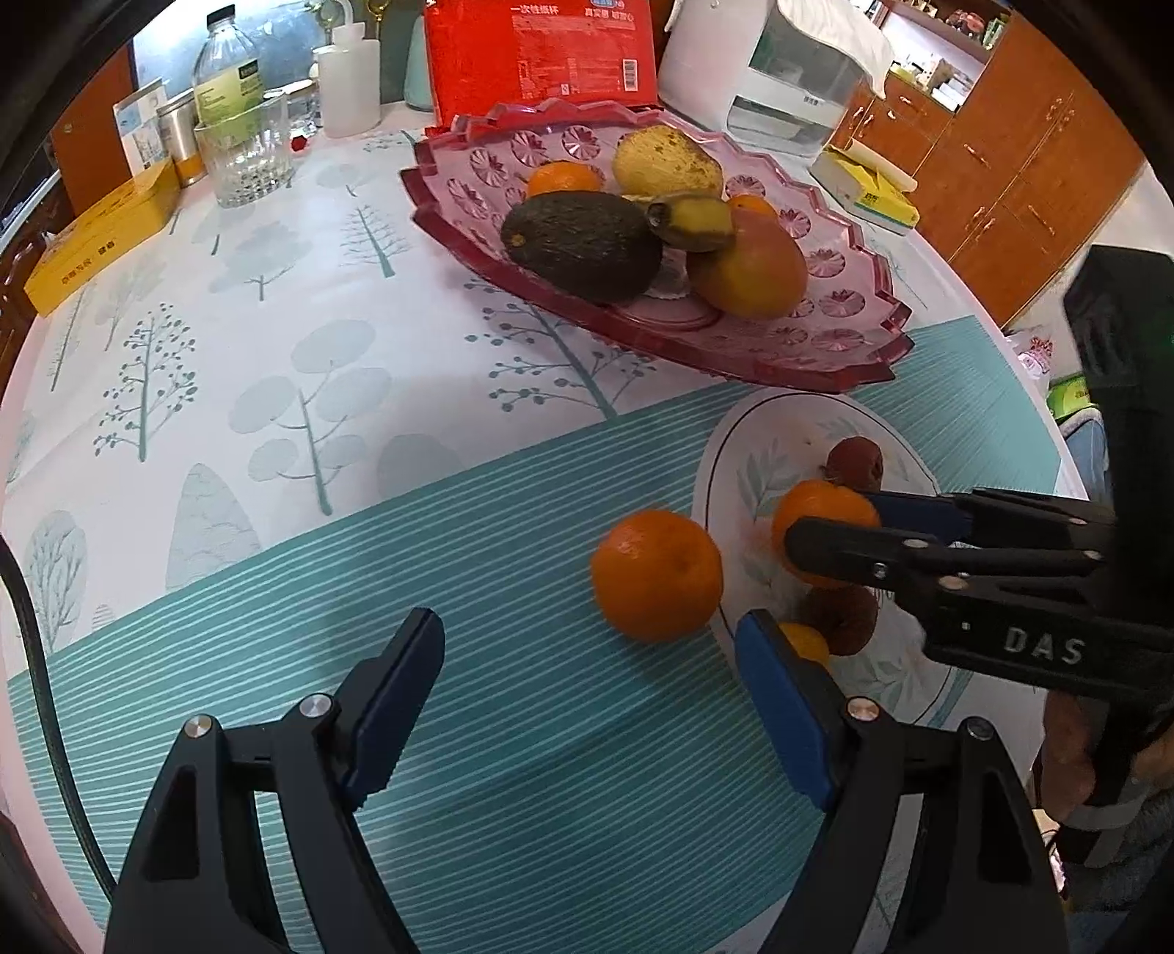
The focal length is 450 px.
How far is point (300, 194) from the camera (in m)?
0.240
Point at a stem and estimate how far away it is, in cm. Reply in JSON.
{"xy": [323, 501], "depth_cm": 15.9}
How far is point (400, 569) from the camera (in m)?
0.156
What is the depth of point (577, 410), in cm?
19.9
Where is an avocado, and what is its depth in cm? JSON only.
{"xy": [593, 243], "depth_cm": 17.7}
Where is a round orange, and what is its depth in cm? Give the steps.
Position in the image: (658, 568)
Edge pixels: (649, 510), (665, 641)
Apparent span = sqrt((665 - 649)^2 + (641 - 510)^2) = 132 px
Actual span ≈ 4.4 cm
Distance = focal length * actual span / apparent span = 450 * 4.4 / 132 = 15.0 cm
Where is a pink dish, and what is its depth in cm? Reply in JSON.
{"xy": [841, 339], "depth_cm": 19.4}
